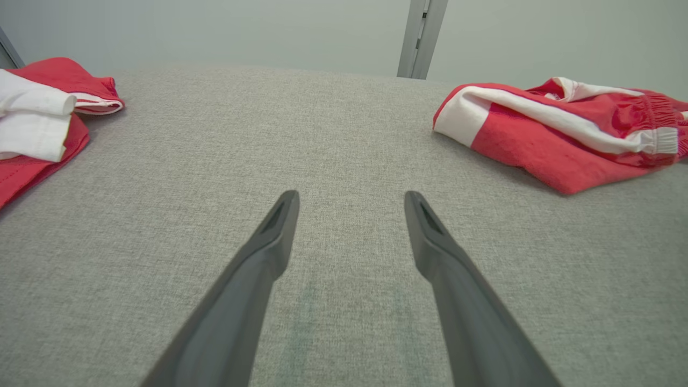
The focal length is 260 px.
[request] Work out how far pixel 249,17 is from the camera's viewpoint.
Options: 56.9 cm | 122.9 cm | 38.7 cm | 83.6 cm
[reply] 56.9 cm
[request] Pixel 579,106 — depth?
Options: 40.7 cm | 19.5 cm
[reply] 19.5 cm
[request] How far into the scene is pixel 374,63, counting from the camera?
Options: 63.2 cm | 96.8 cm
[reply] 63.2 cm
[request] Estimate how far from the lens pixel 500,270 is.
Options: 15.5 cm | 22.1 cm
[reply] 15.5 cm
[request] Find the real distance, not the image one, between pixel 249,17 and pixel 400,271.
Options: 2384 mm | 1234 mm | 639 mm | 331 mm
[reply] 639 mm
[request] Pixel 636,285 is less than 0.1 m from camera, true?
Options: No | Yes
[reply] No
